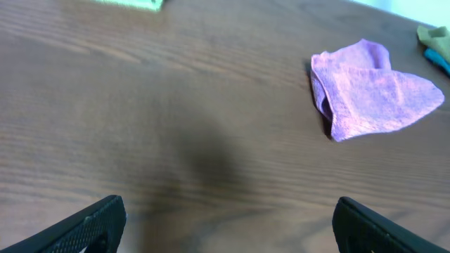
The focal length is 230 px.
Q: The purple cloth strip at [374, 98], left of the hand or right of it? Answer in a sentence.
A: The purple cloth strip at [374, 98] lies to the gripper's right.
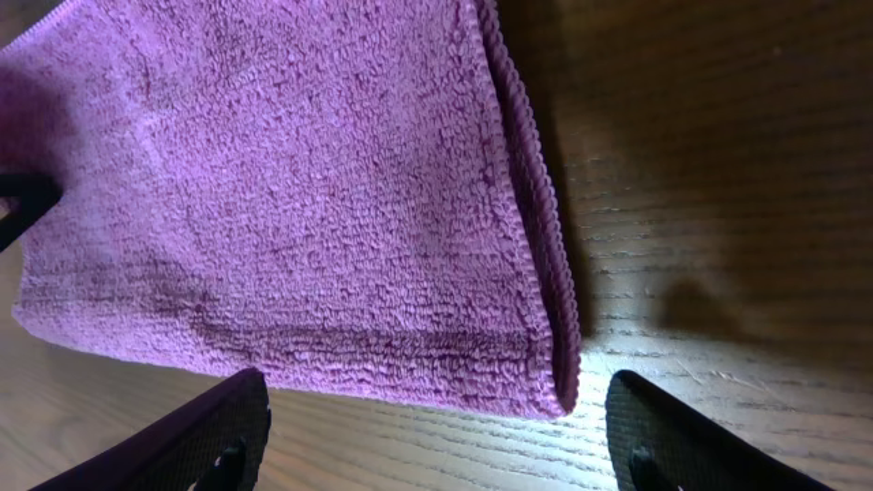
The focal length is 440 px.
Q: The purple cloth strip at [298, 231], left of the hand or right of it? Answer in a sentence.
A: The purple cloth strip at [298, 231] lies to the gripper's left.
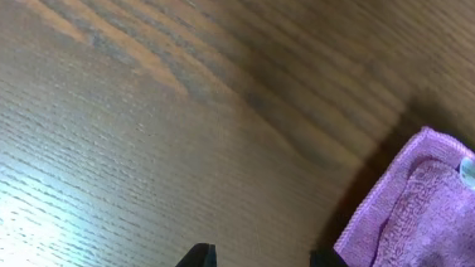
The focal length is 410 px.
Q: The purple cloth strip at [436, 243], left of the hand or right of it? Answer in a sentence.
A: The purple cloth strip at [436, 243] lies to the gripper's right.
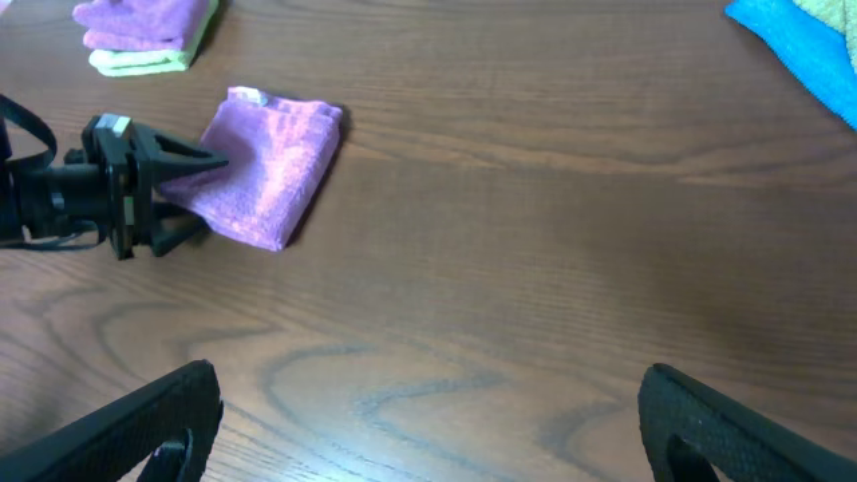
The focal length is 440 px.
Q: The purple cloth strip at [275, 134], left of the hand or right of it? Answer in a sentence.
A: The purple cloth strip at [275, 134] lies to the gripper's left.
